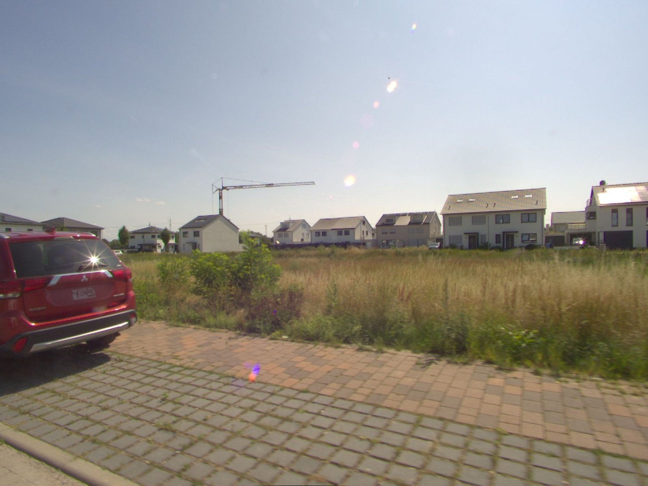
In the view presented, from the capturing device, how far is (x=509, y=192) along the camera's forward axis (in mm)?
66079

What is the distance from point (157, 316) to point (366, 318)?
4.13 meters

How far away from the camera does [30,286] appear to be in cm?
410

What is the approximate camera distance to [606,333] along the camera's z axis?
496 cm

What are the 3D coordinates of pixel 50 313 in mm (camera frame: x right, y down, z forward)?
(-3044, 758, 4230)

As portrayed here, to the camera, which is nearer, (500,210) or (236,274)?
(236,274)

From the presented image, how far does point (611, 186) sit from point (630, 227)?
8.39m

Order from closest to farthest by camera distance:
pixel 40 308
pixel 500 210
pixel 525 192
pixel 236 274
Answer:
pixel 40 308 → pixel 236 274 → pixel 500 210 → pixel 525 192

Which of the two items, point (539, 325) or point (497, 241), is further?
point (497, 241)

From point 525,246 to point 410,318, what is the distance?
199ft

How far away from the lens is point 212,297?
310 inches

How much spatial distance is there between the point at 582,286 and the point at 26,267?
644 cm

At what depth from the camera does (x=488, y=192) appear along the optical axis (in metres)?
68.0

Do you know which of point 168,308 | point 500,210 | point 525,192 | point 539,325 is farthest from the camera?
point 525,192

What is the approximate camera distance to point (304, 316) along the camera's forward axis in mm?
6277

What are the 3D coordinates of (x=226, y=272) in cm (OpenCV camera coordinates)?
(-225, 65, 900)

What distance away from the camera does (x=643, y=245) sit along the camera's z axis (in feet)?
177

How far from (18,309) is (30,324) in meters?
0.18

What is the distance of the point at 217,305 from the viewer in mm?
7571

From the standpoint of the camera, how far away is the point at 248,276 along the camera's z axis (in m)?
8.33

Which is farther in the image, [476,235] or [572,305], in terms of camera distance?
[476,235]

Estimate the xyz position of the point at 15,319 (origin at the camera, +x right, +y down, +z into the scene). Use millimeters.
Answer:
(-3253, 774, 3981)

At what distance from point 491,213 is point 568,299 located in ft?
200
